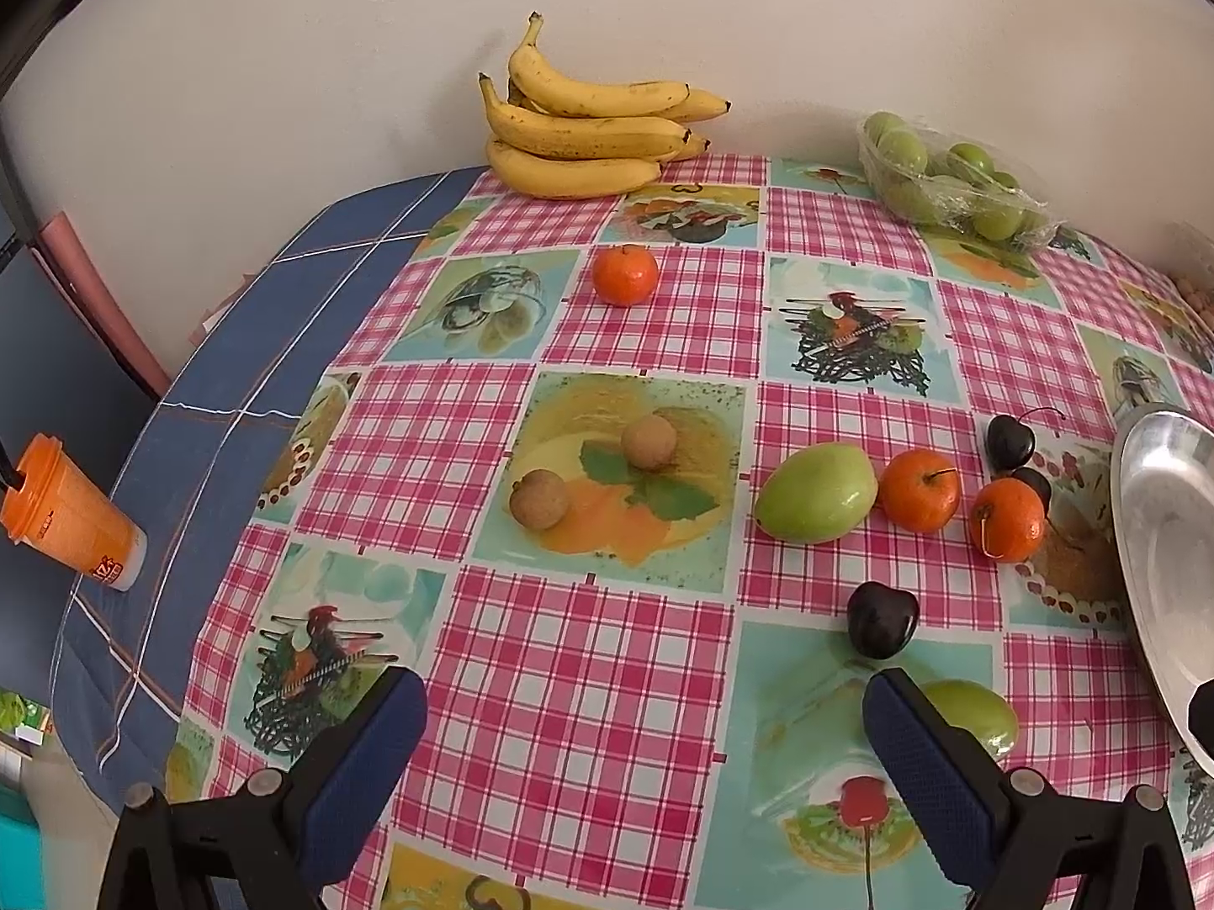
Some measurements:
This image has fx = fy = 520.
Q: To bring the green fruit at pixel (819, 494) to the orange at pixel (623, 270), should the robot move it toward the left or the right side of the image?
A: Left
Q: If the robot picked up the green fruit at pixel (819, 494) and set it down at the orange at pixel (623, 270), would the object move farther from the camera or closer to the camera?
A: Farther
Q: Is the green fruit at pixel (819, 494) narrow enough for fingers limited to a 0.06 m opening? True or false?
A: True
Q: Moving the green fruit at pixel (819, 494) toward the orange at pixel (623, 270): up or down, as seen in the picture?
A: Up
